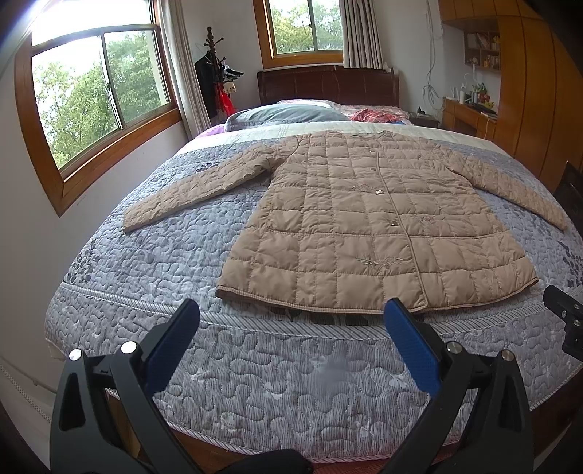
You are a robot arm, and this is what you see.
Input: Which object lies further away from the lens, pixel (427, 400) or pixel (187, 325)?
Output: Pixel (427, 400).
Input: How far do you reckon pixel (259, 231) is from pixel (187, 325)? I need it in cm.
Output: 24 centimetres.
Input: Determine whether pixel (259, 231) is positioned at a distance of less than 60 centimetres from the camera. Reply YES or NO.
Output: YES.
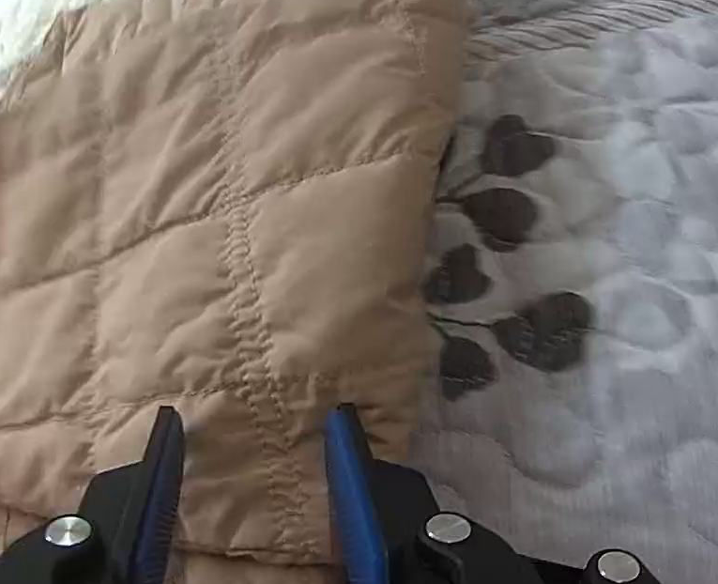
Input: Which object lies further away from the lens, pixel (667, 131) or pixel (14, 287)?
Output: Pixel (14, 287).
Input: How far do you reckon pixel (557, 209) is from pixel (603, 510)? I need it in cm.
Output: 8 centimetres.
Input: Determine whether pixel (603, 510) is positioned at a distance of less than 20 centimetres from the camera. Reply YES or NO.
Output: YES.
